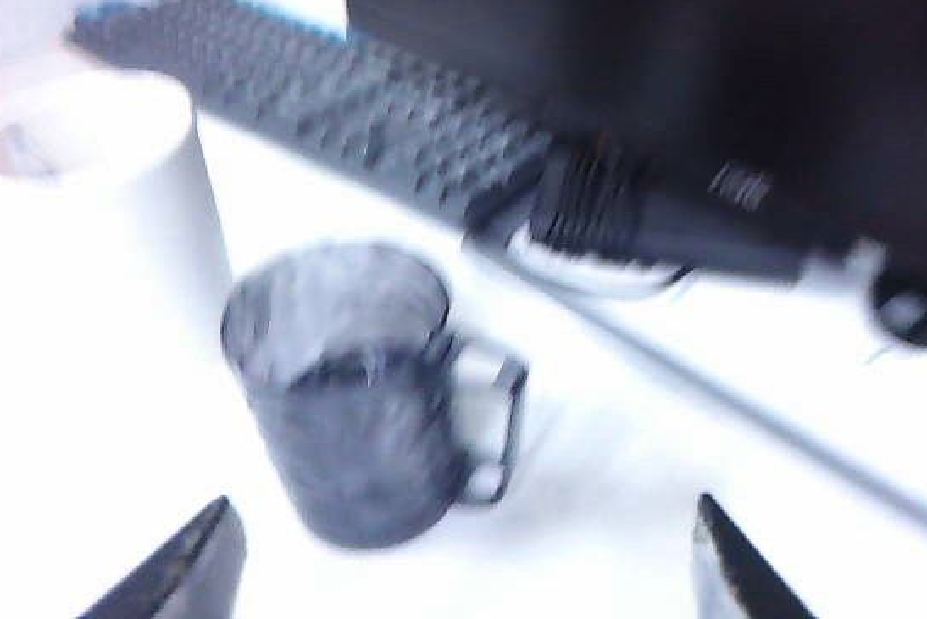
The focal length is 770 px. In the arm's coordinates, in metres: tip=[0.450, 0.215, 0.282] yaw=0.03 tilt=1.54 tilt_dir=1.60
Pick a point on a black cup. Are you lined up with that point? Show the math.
Black cup: pixel (355, 389)
Going straight down, the gripper lands: below the image
Gap right in the image ≈ -0.049 m
Gap up in the image ≈ 0.106 m
Image right, in the arm's axes = (cos(yaw), sin(yaw)) = (cos(0.03), sin(0.03)) = (1.000, 0.030)
Image up, in the arm's axes = (-sin(yaw), cos(yaw)) = (-0.030, 1.000)
Move = gap right × image right + gap up × image up = -0.049 × (1.000, 0.030) + 0.106 × (-0.030, 1.000) = (-0.052, 0.105) m
Goal = tip + move = (0.450, 0.215) + (-0.052, 0.105) = (0.398, 0.320) m
Length of the move = √((-0.052)² + 0.105²) = 0.117 m
Lined up (within 0.02 m)? 0.117 ≥ 0.02, so no
